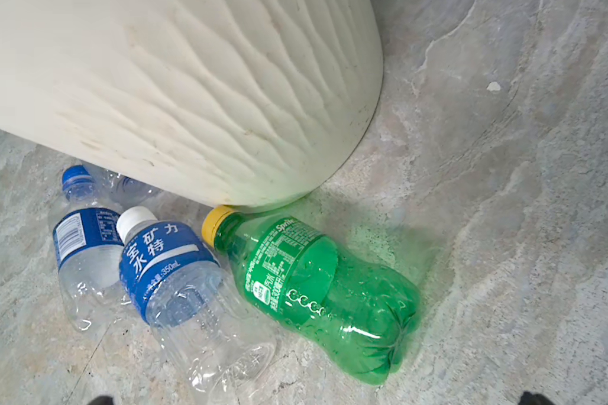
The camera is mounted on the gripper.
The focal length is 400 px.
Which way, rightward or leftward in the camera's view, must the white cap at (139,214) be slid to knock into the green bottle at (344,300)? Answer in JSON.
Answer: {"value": "rightward"}
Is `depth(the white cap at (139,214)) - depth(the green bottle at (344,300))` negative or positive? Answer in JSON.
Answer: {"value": "positive"}
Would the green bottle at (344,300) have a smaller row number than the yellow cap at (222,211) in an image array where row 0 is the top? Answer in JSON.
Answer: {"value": "no"}
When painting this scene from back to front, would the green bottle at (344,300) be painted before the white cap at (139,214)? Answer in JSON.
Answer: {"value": "no"}
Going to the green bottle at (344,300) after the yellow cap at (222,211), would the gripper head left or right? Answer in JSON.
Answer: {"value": "right"}
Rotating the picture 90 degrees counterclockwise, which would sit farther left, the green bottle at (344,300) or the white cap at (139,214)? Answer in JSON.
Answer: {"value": "the white cap"}
